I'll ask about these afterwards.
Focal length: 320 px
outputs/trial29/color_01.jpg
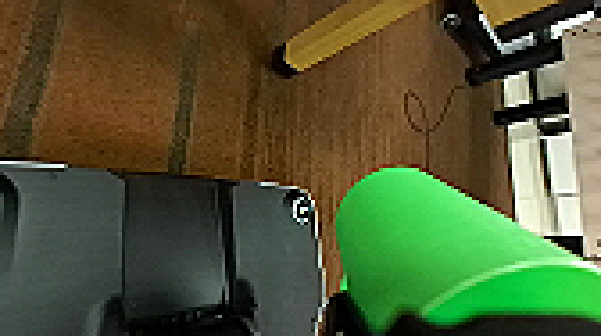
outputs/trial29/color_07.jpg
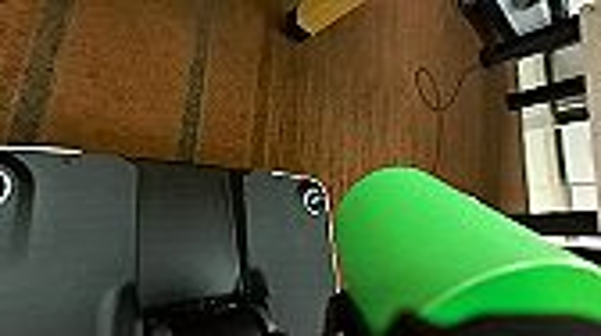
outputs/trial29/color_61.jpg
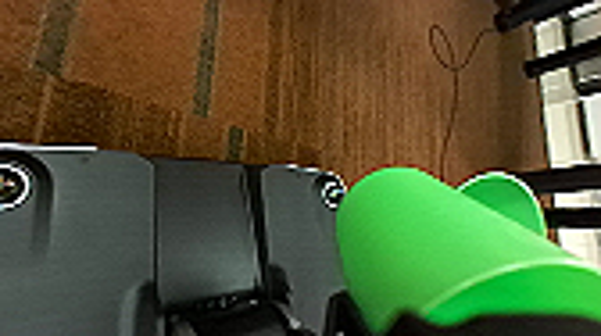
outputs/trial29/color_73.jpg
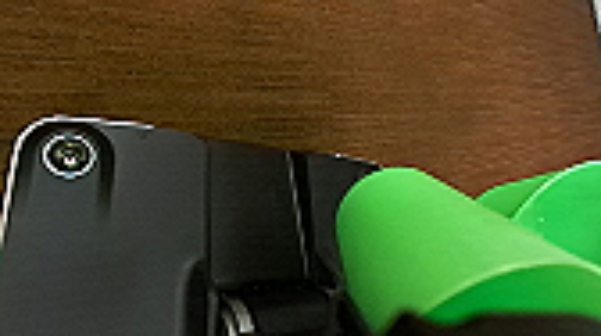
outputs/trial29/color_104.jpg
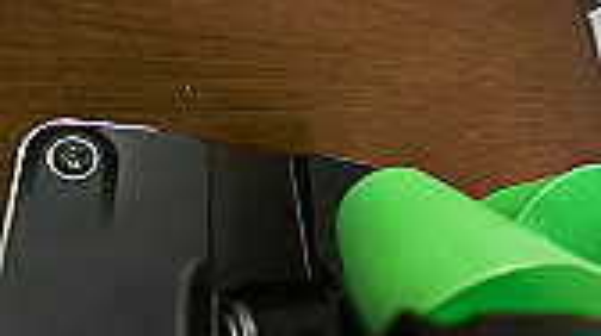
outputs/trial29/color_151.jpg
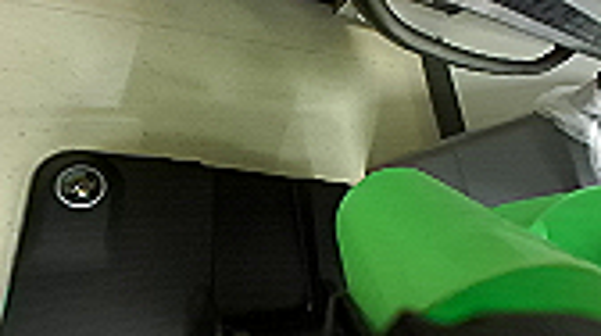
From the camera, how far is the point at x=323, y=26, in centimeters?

114.1 cm, roughly.

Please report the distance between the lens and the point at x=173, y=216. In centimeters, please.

Roughly 46.3 cm.

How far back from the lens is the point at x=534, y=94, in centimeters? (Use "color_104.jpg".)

The point at x=534, y=94 sits about 174.6 cm away.

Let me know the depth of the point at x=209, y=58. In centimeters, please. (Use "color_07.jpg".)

Estimated at 92.0 cm.

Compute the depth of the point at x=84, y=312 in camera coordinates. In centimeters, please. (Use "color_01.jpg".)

Estimated at 43.5 cm.

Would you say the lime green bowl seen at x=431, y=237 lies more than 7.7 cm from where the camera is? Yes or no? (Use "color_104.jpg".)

Yes

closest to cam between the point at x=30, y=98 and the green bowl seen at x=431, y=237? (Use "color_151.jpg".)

That would be the green bowl seen at x=431, y=237.

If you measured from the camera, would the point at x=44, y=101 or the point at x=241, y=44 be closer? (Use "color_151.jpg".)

The point at x=44, y=101 is nearer.

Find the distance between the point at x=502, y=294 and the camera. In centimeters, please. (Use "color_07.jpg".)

It's roughly 18.5 cm from the lens.

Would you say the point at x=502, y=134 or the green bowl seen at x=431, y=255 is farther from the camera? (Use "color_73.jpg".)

It would be the point at x=502, y=134.

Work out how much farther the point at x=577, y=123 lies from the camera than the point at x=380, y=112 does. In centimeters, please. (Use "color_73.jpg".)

Around 54.4 cm, I think.

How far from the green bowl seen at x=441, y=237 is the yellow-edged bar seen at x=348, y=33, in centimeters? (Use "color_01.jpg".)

That's roughly 84.5 cm.

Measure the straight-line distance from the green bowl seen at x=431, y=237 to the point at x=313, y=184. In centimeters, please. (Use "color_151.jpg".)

My estimate is 46.1 cm.

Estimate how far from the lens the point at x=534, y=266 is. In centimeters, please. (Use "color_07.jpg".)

Its depth is about 14.2 cm.

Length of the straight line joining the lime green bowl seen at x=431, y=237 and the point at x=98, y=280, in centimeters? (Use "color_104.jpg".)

Estimated: 40.3 cm.

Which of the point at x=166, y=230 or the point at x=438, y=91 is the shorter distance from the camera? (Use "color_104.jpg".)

It looks like the point at x=166, y=230 is nearer.

